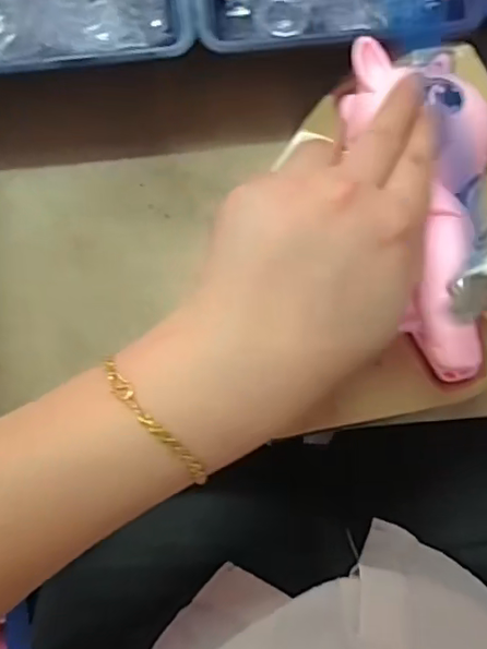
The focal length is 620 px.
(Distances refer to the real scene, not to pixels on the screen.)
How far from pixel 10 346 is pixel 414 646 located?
0.246 metres

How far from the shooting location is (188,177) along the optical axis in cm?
34.8

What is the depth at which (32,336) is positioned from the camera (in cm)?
34.1

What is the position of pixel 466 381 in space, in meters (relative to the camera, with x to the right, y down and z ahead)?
(0.115, 0.029, 0.309)

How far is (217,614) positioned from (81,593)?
0.110 meters

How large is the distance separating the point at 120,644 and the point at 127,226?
246 mm

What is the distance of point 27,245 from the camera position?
0.345 m

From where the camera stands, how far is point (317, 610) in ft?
0.892

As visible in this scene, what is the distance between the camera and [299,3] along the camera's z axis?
316 mm

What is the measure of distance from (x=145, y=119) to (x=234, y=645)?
304mm

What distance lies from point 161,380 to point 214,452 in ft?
0.097

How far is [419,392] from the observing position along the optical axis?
0.307 m

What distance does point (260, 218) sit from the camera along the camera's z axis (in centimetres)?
21.8

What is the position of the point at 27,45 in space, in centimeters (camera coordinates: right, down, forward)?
(-10.0, -13.1, 30.6)

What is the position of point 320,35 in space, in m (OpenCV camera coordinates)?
(0.041, -0.148, 0.320)

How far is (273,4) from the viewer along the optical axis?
12.34 inches

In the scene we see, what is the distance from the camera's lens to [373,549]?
34.9cm

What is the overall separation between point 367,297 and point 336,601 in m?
0.146
